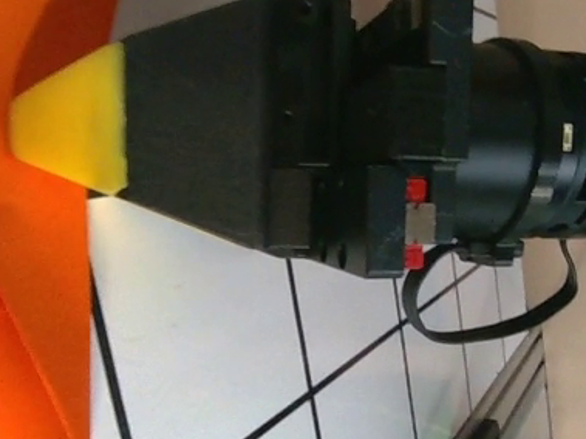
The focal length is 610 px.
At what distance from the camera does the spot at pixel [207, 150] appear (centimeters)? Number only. 14.2
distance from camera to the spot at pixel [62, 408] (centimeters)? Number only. 16.0
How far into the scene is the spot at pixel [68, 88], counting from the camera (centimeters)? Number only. 14.3
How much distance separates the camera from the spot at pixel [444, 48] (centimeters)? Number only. 12.9
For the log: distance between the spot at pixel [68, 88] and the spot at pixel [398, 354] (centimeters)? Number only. 25.0
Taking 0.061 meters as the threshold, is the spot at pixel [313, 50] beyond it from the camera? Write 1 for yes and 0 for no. 1
